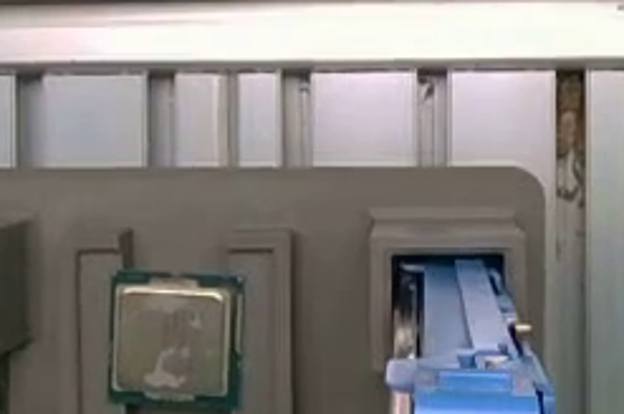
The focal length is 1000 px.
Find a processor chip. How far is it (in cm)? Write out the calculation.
Pixel: (175, 342)
Endpoints: (173, 403), (177, 272)
Size in pixels = sqrt((177 - 173)**2 + (403 - 272)**2) = 131 px
Real size ~ 3.6 cm
Distance from the camera = focal length * real size / size in pixels = 1000 * 3.6 / 131 = 27.5 cm
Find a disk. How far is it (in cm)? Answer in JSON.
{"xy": [458, 324], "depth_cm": 18.0}
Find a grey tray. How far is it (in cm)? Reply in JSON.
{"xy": [319, 208], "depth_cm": 28.3}
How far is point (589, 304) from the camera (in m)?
0.291
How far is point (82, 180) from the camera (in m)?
0.287
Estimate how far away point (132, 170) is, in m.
0.287
